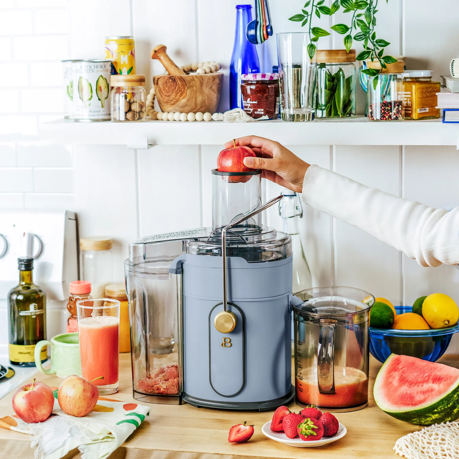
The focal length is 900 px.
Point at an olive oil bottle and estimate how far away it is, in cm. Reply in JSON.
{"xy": [26, 317], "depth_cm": 182.7}
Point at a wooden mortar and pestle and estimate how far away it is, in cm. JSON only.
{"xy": [185, 87], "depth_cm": 171.4}
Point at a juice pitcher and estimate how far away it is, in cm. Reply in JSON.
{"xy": [332, 348], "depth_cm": 155.2}
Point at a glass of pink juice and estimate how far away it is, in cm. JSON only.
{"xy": [99, 342], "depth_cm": 163.7}
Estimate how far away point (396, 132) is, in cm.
161.7
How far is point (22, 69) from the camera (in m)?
1.901
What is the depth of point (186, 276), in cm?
156.1
